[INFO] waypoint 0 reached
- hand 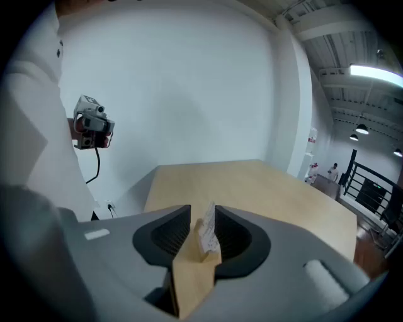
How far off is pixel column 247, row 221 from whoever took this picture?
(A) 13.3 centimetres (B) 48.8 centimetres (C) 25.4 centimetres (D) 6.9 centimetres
D

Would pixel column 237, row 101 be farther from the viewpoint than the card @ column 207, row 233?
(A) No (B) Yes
B

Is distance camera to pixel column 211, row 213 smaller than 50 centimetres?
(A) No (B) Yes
B

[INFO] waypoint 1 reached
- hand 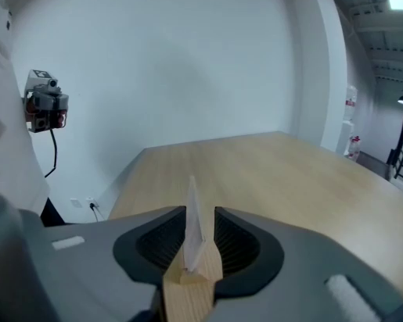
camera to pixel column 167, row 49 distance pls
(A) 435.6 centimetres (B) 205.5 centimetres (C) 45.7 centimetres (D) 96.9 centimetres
C

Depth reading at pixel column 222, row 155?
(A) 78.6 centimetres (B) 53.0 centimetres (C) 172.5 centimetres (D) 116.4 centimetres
B

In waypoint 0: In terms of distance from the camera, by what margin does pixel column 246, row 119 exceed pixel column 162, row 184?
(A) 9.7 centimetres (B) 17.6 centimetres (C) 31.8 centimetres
C

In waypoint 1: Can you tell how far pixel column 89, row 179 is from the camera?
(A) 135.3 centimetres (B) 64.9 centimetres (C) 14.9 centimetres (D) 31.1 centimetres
B

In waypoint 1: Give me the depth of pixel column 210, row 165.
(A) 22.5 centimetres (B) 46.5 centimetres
B

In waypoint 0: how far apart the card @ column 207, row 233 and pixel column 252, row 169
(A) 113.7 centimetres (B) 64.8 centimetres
B

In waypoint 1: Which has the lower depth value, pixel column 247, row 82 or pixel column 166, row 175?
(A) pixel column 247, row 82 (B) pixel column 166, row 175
B

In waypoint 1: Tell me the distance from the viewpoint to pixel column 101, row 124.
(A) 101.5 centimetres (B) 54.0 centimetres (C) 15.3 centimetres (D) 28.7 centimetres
B

